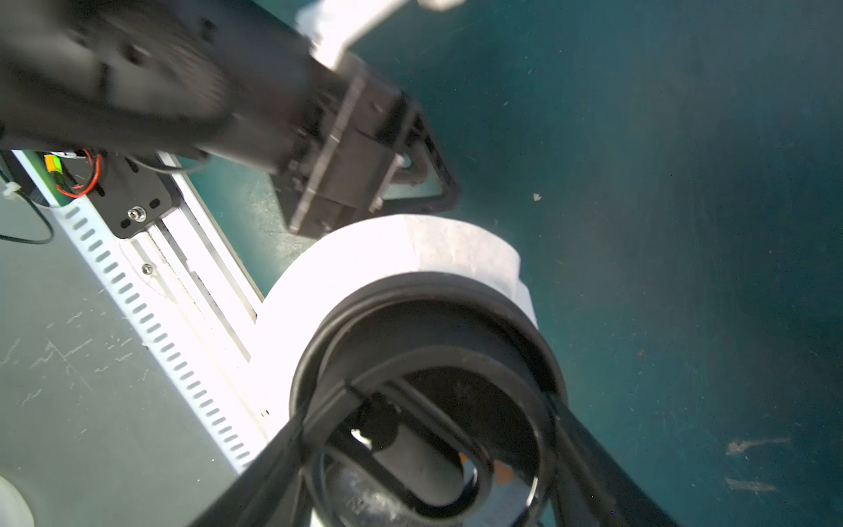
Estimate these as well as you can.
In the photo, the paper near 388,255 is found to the left of the gripper.
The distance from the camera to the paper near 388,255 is 9.5 cm.
